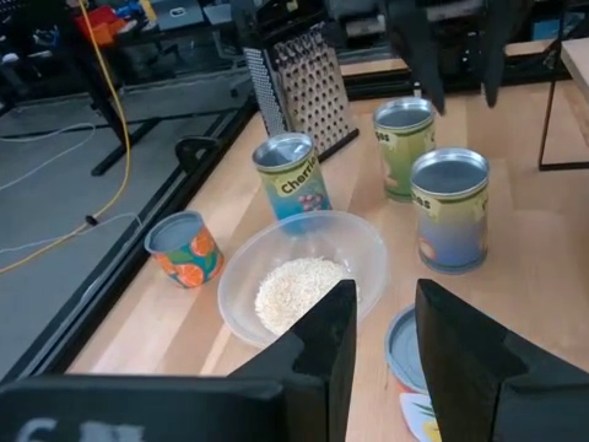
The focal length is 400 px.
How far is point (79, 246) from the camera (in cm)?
218.9
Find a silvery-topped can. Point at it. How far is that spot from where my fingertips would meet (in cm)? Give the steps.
Where the fingertips would meet: at (383, 294), depth ≈ 11.0 cm
Silvery-topped can: at (285, 155), depth ≈ 43.0 cm
Ahead = object depth - fingertip depth = 43.0 - 11.0 = 32.0 cm
Right of the fingertips ≈ -7.7 cm
Down from the fingertips ≈ -9.5 cm
Distance = √(ahead² + right² + down²) = √(32.0² + (-7.7)² + (-9.5)²) = 34.3 cm
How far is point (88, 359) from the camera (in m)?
0.388
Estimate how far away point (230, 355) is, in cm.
36.2
